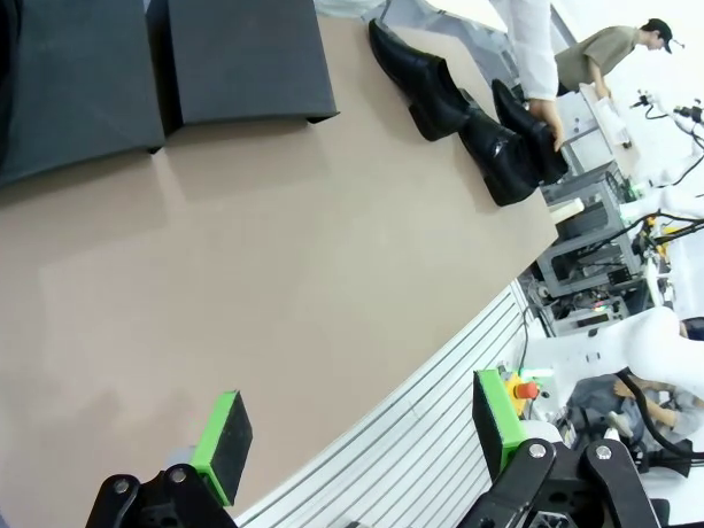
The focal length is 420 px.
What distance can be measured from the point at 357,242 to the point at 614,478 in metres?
0.496

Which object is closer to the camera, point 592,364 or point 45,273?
point 45,273

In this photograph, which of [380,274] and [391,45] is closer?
[380,274]

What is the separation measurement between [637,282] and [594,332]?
6.012 ft

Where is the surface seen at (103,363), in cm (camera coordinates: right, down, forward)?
(-22.9, 9.0, 33.0)

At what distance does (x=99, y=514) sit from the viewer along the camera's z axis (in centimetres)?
7.6

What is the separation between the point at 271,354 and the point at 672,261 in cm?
304.8

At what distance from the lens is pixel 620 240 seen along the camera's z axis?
81.44 inches

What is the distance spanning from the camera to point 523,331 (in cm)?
101.0

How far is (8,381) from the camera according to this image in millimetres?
267

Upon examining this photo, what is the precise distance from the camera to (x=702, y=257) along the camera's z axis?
218.8cm

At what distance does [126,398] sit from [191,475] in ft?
0.994

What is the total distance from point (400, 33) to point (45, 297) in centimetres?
81.0

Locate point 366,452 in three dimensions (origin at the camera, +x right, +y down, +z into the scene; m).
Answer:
(0.025, 0.310, 0.639)

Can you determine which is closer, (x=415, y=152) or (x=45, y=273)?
(x=45, y=273)

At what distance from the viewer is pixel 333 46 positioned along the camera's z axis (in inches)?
25.57

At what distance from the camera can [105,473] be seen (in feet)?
0.978

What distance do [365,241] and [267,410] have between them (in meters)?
0.265

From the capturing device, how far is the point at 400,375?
0.545 m

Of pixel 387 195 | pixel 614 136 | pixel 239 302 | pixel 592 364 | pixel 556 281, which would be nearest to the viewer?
pixel 239 302

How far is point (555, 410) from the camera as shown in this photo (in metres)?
0.929

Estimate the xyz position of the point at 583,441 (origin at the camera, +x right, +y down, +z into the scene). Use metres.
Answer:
(1.604, 1.216, 2.391)

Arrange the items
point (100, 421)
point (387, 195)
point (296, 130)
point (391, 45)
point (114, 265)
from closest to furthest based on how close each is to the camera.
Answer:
point (100, 421) < point (114, 265) < point (296, 130) < point (387, 195) < point (391, 45)
